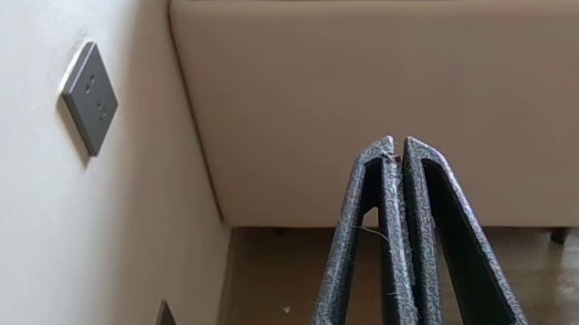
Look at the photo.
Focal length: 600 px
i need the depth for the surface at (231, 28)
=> Roughly 89.0 cm.
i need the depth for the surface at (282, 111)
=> Roughly 99.5 cm.
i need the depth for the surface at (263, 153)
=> Roughly 107.0 cm.
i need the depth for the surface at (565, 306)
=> Roughly 119.9 cm.
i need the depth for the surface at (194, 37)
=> Roughly 90.4 cm.
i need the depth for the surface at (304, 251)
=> Roughly 136.0 cm.
